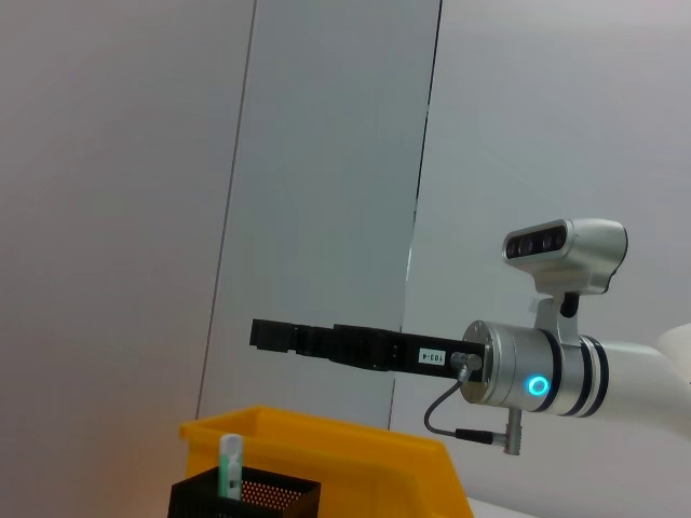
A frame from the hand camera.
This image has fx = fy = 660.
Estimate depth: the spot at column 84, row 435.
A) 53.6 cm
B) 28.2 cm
A
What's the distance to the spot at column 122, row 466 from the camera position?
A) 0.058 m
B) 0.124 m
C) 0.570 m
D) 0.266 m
C
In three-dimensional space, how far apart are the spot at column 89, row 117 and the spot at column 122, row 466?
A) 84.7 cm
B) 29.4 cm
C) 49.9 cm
B
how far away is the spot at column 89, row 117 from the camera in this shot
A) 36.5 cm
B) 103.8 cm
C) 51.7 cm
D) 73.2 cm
C
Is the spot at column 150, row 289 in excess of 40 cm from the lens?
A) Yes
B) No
A
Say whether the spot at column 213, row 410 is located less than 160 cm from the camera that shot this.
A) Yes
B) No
A
